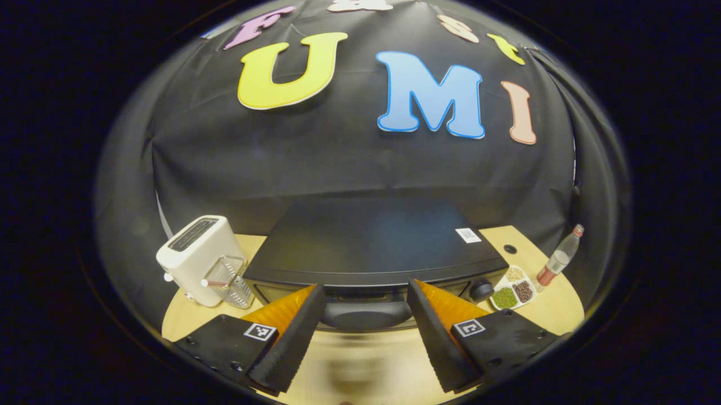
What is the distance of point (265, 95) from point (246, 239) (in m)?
0.544

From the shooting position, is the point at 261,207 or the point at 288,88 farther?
the point at 261,207

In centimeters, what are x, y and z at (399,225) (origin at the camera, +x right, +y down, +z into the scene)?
(5.7, 3.7, 27.2)

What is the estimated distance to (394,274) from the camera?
17.7 cm

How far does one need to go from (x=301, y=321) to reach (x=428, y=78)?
60.3 cm

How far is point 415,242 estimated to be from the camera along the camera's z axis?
0.228m

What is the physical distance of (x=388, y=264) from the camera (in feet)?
0.630

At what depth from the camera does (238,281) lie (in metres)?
0.281

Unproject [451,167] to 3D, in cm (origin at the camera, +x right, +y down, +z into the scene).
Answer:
(26.7, -12.7, 48.0)

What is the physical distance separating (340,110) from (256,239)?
550 mm

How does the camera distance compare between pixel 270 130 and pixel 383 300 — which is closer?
pixel 383 300

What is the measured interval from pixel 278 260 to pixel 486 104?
2.291 feet

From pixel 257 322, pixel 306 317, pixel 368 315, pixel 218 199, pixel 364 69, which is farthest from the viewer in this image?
pixel 218 199

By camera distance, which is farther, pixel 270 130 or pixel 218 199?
pixel 218 199

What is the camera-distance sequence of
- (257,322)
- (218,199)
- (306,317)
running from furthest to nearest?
(218,199) > (306,317) > (257,322)

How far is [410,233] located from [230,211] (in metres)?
0.601

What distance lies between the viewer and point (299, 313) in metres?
0.092

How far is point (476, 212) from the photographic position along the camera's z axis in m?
0.552

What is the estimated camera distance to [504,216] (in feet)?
1.843

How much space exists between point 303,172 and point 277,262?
0.339 m

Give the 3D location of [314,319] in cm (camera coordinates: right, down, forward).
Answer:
(-3.5, 9.6, 10.3)

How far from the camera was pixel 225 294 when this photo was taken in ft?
0.840

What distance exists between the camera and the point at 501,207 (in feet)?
1.786
